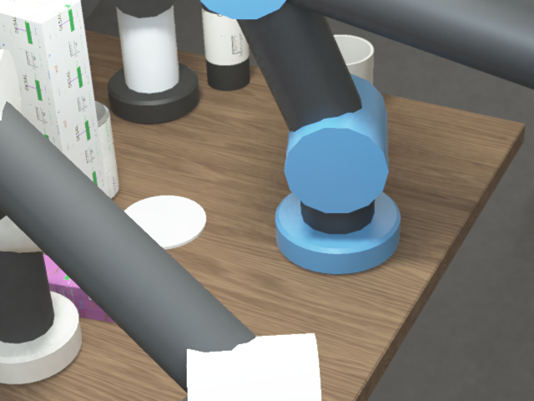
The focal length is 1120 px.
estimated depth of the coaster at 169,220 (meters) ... 1.3
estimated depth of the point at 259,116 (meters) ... 1.5
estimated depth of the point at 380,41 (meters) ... 3.1
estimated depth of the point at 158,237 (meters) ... 1.3
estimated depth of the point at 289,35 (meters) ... 1.1
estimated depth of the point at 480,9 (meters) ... 1.0
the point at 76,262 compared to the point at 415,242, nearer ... point at 76,262
